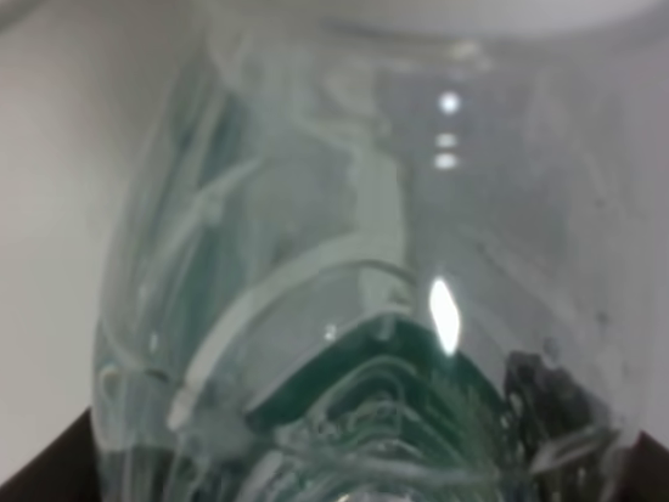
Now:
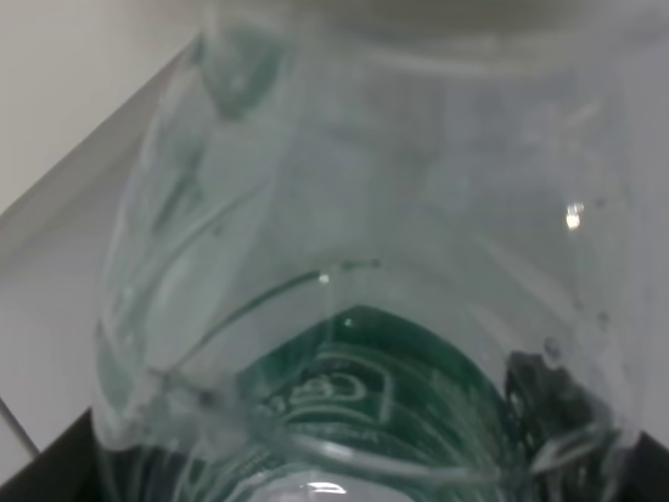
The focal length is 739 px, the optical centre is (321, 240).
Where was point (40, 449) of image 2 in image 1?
on the gripper
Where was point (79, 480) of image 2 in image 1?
on the gripper
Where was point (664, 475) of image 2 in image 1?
on the gripper
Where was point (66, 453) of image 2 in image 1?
on the gripper
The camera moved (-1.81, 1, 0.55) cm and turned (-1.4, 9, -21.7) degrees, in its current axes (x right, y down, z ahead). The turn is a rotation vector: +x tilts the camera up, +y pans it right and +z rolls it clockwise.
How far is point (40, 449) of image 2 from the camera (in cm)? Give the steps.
Same point in image 1: it moves with the camera, so can't triangulate
Depth by eye: about 9.0 cm
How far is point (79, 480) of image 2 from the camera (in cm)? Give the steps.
Same point in image 1: it moves with the camera, so can't triangulate
Depth by eye: about 9.9 cm
